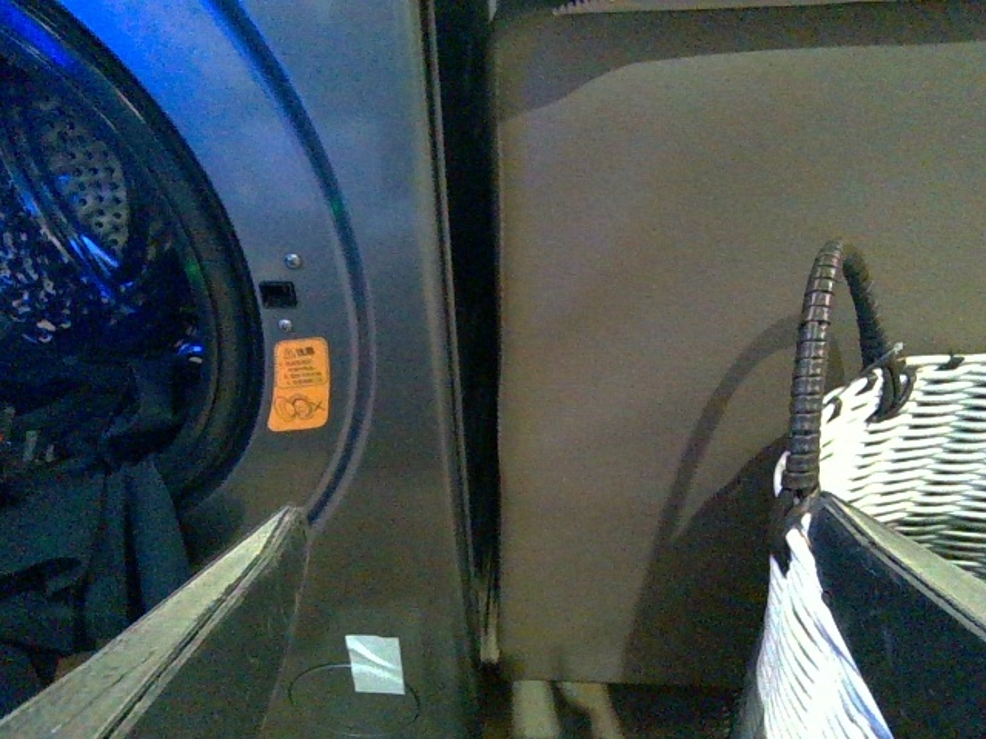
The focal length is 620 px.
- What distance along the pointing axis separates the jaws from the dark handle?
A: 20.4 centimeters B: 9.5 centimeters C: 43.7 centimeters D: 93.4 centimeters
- B
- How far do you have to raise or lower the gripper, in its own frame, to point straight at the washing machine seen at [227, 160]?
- up: 1.4 centimeters
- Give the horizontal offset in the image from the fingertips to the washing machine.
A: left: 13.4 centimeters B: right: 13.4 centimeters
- A
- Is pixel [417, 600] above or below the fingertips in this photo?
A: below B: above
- A
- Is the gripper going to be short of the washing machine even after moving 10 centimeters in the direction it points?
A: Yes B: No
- A
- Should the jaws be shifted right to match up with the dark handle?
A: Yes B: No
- A
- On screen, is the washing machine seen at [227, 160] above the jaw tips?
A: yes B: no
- A
